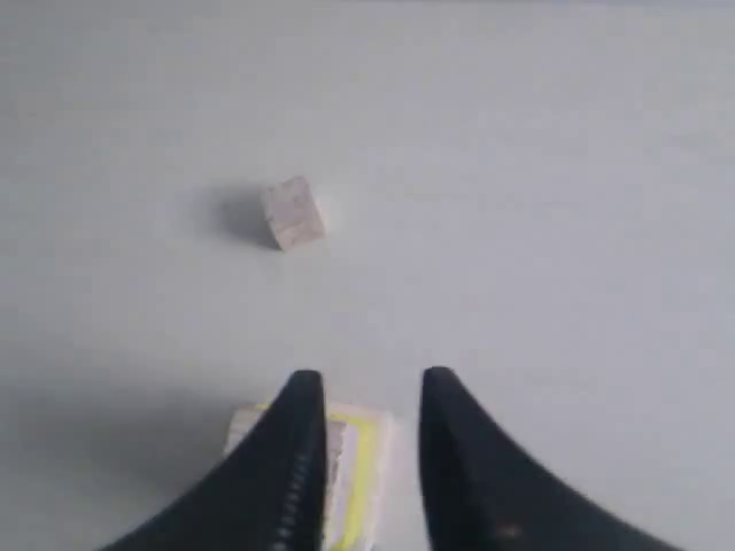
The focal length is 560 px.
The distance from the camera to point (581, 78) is 504 mm.
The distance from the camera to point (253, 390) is 436 mm.
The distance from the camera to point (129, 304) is 470 mm.
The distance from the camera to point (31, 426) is 441 mm.
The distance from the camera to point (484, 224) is 466 mm.
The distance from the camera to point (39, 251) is 495 mm.
